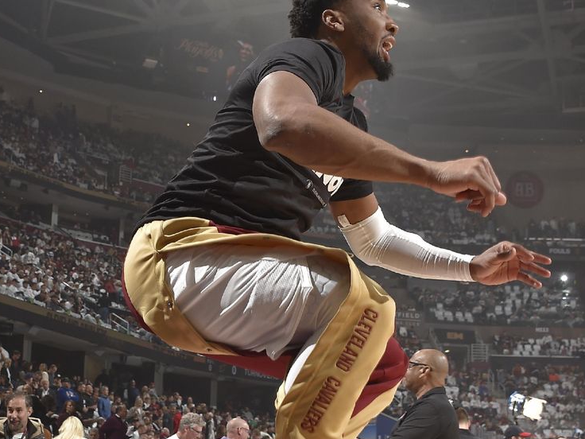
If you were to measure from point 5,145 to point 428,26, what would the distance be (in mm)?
13571

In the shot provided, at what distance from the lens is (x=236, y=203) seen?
4.87ft

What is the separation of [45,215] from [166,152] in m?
5.30

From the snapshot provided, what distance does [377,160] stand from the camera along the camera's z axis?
1274mm

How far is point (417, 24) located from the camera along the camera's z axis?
931 inches

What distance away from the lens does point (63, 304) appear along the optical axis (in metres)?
16.6

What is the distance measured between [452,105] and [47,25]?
15502 mm

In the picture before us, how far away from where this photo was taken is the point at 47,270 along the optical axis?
17.3 meters

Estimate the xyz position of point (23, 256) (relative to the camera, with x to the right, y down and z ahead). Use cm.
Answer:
(-630, 86, 1698)

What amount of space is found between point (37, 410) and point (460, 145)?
24683mm

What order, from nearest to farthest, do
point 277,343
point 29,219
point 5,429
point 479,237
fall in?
point 277,343, point 5,429, point 29,219, point 479,237

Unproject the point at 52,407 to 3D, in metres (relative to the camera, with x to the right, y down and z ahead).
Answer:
(-3.02, 2.36, 9.13)

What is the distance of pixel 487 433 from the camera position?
19.1 metres

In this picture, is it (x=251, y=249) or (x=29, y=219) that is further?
(x=29, y=219)

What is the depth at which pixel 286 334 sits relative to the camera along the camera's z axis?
1291mm

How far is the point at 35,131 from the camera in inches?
847

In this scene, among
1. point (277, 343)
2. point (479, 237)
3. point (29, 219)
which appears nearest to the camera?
point (277, 343)

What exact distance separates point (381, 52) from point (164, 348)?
1736 centimetres

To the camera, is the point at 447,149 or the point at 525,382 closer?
the point at 525,382

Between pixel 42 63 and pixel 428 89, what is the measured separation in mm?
14184

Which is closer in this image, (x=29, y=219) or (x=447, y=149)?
(x=29, y=219)

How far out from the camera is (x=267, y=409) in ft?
70.0

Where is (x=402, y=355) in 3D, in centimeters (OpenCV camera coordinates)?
(22, 28, 148)
